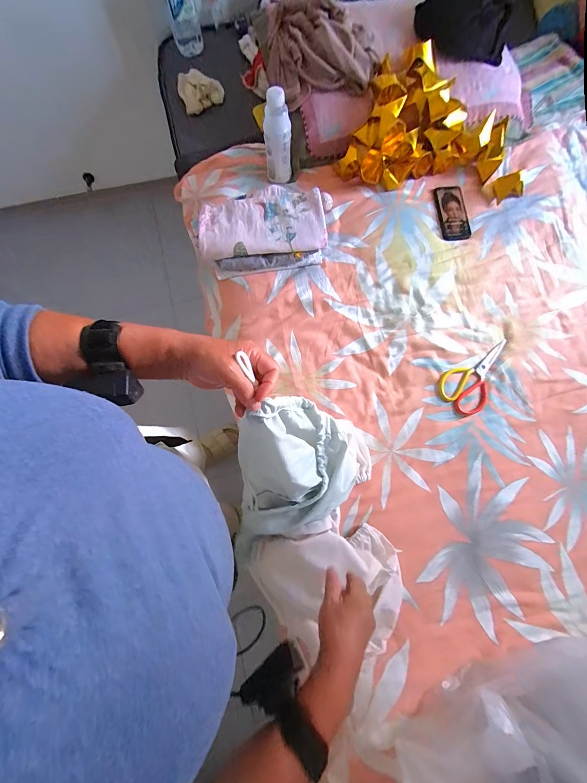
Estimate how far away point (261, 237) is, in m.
0.681
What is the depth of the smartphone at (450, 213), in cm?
80.8
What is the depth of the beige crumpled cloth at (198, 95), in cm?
87.0
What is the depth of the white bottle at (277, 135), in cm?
74.9
